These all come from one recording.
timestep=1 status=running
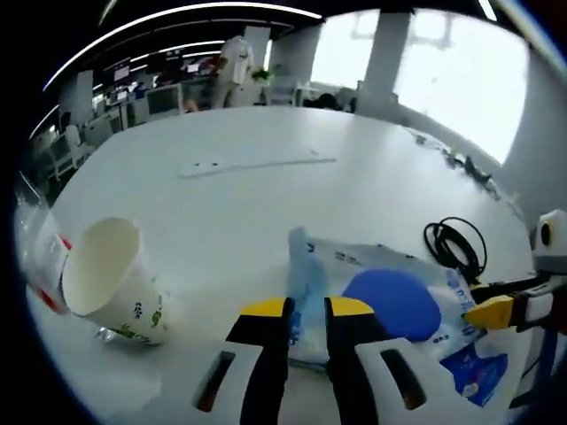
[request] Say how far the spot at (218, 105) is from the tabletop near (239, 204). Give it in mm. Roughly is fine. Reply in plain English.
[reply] Looks like 2522 millimeters.
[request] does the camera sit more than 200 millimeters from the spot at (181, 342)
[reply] nope
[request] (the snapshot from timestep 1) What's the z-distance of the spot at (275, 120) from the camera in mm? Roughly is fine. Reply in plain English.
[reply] The camera is 548 millimeters from the spot at (275, 120).
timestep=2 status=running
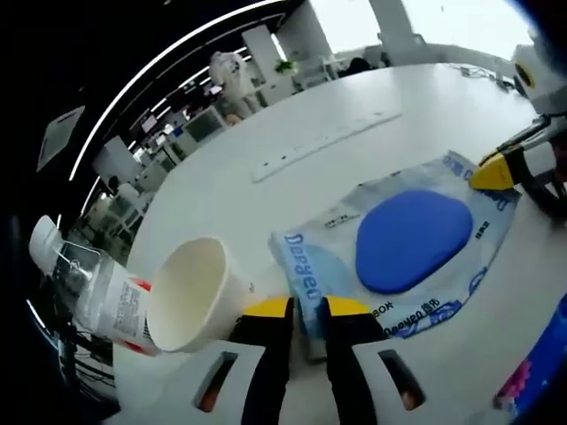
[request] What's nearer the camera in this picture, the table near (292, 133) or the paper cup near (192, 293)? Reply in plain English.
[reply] The nearer one is the paper cup.
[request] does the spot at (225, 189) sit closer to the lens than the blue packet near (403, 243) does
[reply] nope
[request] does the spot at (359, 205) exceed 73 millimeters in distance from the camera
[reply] yep
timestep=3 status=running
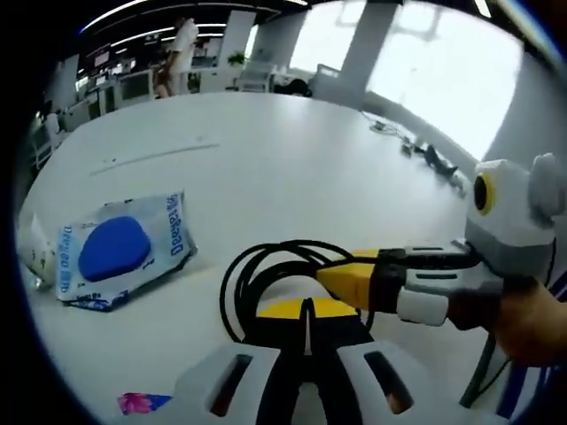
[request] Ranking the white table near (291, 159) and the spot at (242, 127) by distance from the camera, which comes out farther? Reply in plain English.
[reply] I think the spot at (242, 127).
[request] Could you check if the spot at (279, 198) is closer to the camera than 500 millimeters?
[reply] yep
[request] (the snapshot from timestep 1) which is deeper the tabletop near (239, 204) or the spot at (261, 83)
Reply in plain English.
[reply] The more distant is the spot at (261, 83).
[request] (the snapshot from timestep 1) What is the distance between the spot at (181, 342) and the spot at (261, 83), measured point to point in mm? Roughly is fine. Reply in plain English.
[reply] I'd say 3300 millimeters.
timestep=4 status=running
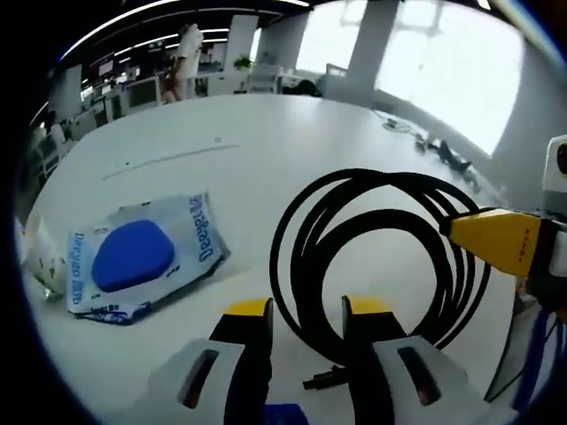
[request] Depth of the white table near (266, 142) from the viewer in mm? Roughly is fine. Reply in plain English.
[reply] Estimated at 347 millimeters.
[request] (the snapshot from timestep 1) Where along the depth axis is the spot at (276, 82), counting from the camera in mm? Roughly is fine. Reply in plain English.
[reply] The spot at (276, 82) sits about 2481 millimeters away.
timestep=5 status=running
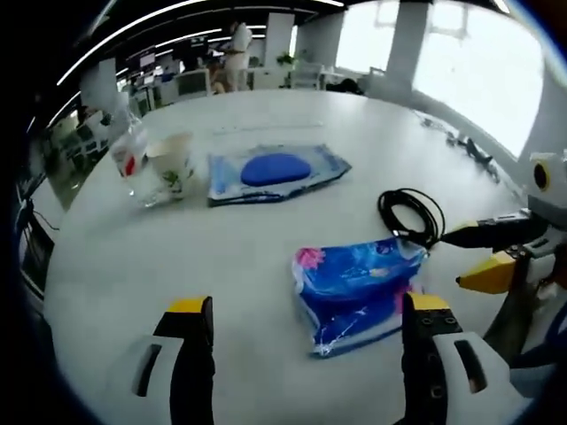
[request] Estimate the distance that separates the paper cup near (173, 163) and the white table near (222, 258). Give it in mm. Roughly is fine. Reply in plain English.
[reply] Just about 136 millimeters.
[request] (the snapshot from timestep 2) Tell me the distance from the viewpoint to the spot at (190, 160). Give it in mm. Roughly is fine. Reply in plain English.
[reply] It's about 666 millimeters away.
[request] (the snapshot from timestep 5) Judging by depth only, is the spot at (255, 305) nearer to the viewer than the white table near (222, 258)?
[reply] yep
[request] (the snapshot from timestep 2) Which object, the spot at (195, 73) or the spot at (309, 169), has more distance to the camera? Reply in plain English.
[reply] The spot at (195, 73), it's more distant.
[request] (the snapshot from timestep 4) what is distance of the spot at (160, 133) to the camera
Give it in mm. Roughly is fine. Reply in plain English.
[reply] The depth is 335 millimeters.
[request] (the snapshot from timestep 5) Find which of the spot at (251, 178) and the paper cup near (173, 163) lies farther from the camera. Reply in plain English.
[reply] The spot at (251, 178) is deeper.
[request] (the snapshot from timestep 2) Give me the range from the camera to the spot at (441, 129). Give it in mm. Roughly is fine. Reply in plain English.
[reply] The camera is 208 millimeters from the spot at (441, 129).
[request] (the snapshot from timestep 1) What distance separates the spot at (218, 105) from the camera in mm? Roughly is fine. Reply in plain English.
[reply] It's about 1995 millimeters away.
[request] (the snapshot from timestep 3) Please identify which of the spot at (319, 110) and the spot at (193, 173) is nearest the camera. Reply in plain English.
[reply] The spot at (193, 173) is closer to the camera.
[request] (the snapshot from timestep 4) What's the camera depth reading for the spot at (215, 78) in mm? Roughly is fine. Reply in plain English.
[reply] It's 2005 millimeters away.
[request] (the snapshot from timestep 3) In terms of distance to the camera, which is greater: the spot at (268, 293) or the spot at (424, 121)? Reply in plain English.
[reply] That's the spot at (424, 121).
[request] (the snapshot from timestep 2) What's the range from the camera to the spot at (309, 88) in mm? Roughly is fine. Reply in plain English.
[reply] Roughly 2494 millimeters.
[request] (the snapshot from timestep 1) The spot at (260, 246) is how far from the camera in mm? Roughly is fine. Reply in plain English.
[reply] About 182 millimeters from the camera.
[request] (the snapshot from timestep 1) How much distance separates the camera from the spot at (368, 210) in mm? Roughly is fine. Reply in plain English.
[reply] Estimated at 254 millimeters.
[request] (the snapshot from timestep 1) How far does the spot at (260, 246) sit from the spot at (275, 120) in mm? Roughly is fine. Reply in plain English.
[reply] It's about 504 millimeters.
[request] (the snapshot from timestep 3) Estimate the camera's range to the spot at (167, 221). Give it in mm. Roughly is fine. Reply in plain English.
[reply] Close to 165 millimeters.
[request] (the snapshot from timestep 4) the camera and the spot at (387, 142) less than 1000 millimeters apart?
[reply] yep
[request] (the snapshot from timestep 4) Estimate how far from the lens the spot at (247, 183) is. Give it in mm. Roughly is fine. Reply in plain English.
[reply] 246 millimeters, roughly.
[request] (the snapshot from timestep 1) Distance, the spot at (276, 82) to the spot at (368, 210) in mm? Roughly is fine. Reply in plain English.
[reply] 3170 millimeters
